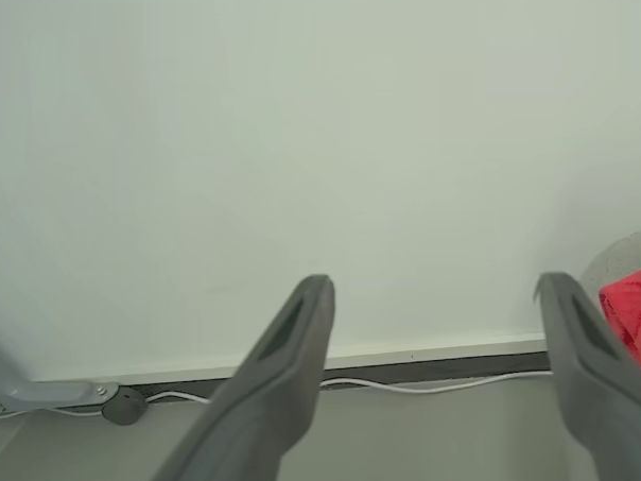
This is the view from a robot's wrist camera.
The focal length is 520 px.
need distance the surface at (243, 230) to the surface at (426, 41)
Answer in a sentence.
Taking depth into account, the surface at (243, 230) and the surface at (426, 41) are 30.8 cm apart.
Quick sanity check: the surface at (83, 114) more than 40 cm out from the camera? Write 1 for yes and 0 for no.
1
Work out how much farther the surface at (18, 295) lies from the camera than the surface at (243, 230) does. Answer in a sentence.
The depth gap between the surface at (243, 230) and the farther surface at (18, 295) is 13.3 cm.
